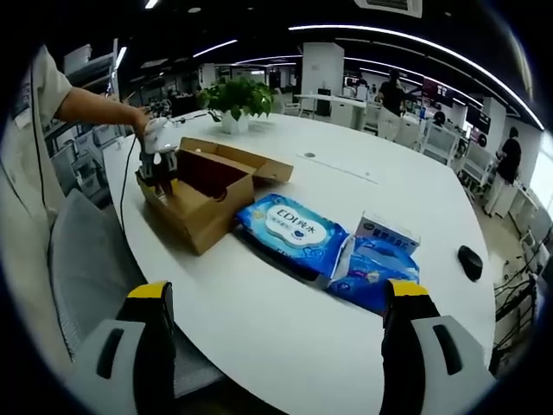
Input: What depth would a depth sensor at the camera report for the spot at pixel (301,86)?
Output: roughly 4954 millimetres
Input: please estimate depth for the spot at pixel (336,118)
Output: roughly 2911 millimetres
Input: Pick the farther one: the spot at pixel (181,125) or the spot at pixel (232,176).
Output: the spot at pixel (181,125)
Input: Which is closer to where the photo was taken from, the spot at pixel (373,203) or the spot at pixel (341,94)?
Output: the spot at pixel (373,203)
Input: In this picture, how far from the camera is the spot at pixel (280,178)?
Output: roughly 426 millimetres
